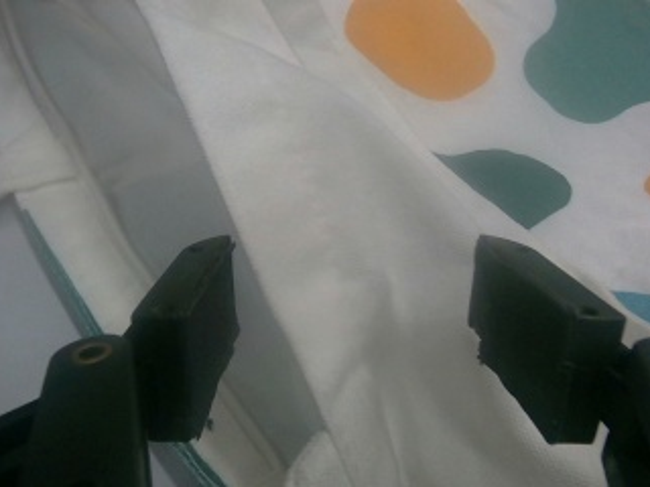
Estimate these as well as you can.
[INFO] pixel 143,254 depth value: 17.5 cm
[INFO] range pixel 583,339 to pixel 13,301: 18.9 cm
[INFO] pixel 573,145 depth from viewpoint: 22.8 cm
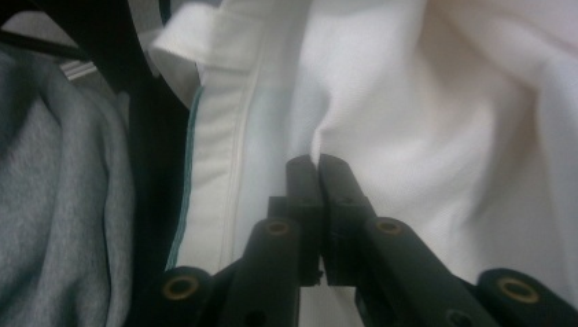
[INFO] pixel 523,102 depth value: 16.5 cm
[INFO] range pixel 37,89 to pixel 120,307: 17.7 cm
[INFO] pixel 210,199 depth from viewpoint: 15.1 cm
